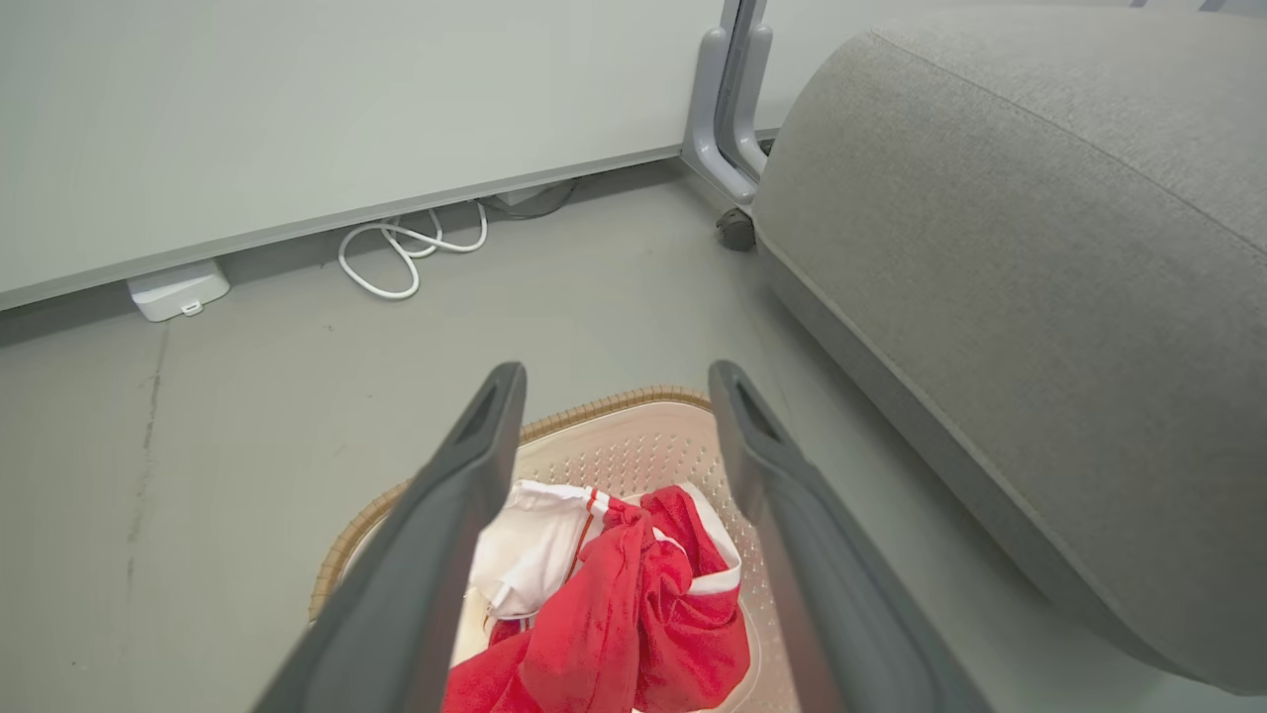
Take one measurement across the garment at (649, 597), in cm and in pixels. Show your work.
Actual size ≈ 17.3 cm
Endpoints: (489, 597), (737, 597)
Size in the image = 737 - 489 = 248 px
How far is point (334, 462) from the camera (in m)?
0.466
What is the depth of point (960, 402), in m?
0.384
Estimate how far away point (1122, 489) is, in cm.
29.2
